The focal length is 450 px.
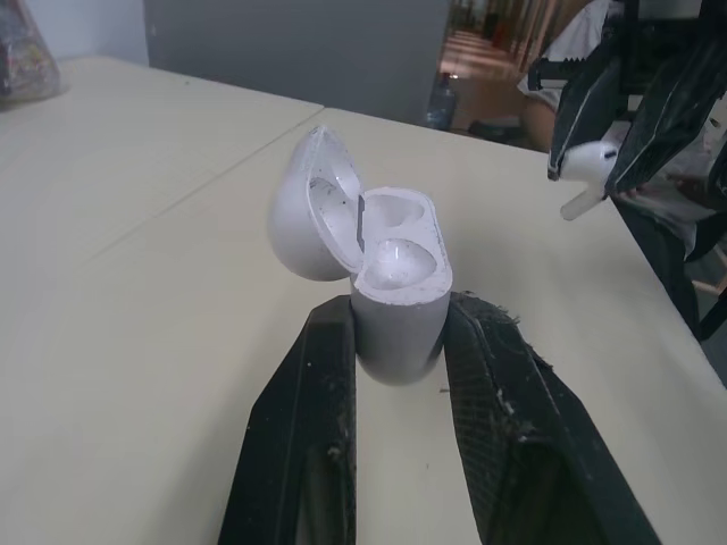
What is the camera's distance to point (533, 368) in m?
0.068

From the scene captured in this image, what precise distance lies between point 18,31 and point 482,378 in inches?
25.72

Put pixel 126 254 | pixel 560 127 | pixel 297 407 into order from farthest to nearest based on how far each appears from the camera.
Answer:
pixel 126 254 → pixel 560 127 → pixel 297 407

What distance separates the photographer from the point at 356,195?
10.0 centimetres

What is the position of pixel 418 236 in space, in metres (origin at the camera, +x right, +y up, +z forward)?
(0.011, 0.008, 0.096)

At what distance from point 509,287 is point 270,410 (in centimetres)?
30.8

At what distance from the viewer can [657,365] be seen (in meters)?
0.301

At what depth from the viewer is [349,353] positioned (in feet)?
0.240

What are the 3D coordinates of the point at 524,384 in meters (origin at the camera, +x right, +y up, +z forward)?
(0.023, -0.016, 0.065)

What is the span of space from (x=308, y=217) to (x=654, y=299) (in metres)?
0.382

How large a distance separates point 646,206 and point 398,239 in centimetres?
117.7

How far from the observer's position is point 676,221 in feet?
3.478

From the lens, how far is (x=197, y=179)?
420 mm

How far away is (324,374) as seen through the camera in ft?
0.224

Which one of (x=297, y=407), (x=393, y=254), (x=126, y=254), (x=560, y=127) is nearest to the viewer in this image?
(x=297, y=407)

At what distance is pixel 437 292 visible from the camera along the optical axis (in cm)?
8.2

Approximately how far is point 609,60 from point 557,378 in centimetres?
15.2

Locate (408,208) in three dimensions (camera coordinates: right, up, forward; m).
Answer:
(0.010, 0.016, 0.106)

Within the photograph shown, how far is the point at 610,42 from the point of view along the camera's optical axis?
0.169 metres

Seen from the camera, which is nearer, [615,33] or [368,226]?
[368,226]

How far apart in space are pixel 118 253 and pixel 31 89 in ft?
1.162

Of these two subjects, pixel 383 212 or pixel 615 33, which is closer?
pixel 383 212

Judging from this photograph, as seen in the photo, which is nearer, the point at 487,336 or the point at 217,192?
the point at 487,336
